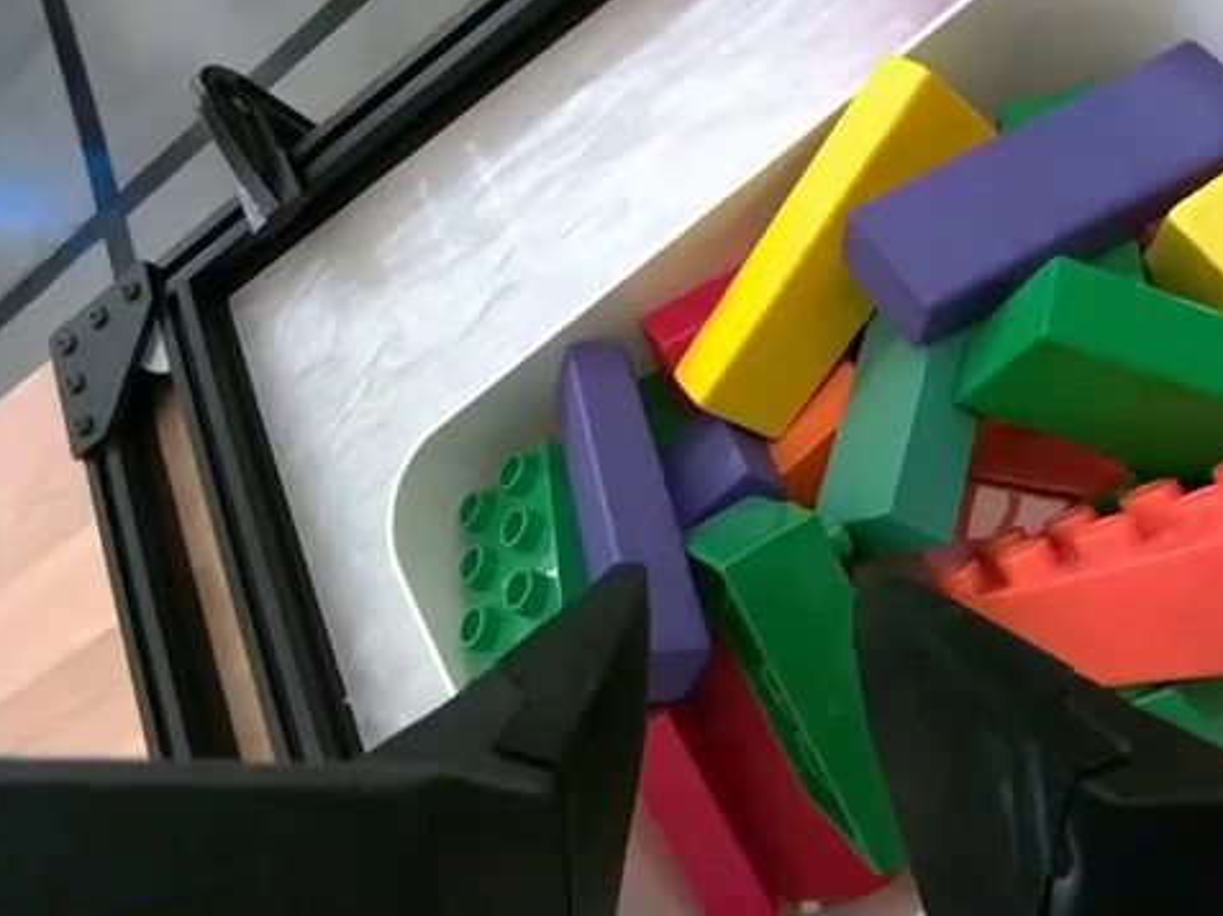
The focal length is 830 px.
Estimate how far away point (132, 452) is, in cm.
33.0
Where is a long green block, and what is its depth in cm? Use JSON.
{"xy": [1108, 365], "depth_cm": 12.3}
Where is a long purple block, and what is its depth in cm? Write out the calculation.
Position in the image: (1057, 188)
Opposite edges: (1027, 124), (1094, 254)
Apparent span = sqrt((1094 - 1027)^2 + (254 - 124)^2) = 146 px
Physical span: about 2.7 cm
Distance from the camera = focal length * physical span / apparent span = 830 * 2.7 / 146 = 15.3 cm
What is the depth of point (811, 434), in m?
0.18
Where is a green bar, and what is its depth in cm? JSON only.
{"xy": [778, 593], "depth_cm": 13.9}
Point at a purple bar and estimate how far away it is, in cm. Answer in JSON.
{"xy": [721, 468], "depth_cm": 17.6}
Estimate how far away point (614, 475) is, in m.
0.17
